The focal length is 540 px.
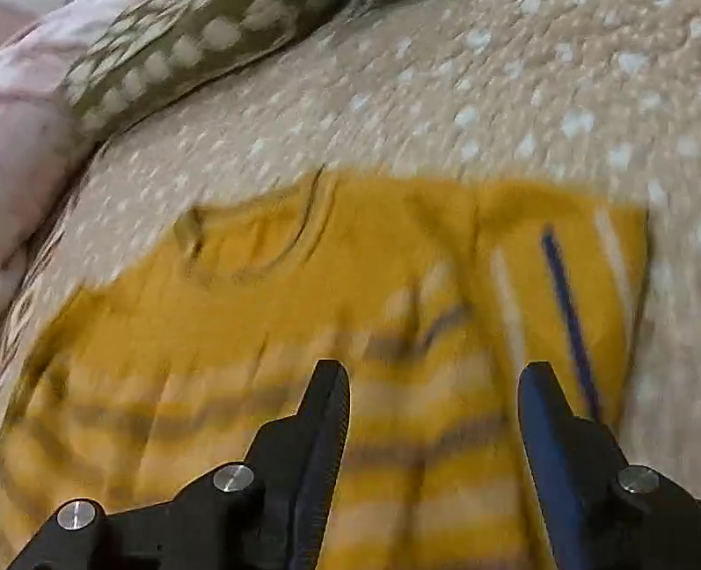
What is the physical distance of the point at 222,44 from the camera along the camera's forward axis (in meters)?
0.442

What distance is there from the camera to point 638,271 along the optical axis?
167mm

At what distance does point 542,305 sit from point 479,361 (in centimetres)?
3.0

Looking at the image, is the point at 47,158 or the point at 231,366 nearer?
the point at 231,366

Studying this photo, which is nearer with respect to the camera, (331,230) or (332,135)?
(331,230)

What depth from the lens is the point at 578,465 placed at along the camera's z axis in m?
0.081

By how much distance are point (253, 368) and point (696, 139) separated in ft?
0.700

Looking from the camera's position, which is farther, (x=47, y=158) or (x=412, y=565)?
(x=47, y=158)

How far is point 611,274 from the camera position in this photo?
0.166m

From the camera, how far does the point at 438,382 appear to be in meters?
0.169

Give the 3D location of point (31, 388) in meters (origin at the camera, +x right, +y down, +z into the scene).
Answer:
(-0.243, 0.082, 0.353)

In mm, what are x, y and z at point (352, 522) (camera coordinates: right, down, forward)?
(-1, 76, 161)

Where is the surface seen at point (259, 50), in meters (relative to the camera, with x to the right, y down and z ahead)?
(-0.087, -0.209, 0.453)

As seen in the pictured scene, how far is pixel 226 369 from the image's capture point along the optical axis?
0.239 metres

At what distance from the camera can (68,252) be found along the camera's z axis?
538mm

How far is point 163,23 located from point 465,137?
1.259ft

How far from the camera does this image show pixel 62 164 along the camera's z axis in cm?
65.6

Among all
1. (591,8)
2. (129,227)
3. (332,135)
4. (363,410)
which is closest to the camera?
(363,410)

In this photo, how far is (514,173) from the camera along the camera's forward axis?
238mm

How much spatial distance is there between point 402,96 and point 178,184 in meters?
0.229

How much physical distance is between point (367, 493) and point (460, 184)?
0.462ft

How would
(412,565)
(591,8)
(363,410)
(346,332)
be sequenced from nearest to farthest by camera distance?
(412,565), (363,410), (346,332), (591,8)

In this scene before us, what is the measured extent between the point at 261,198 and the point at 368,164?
0.074 m
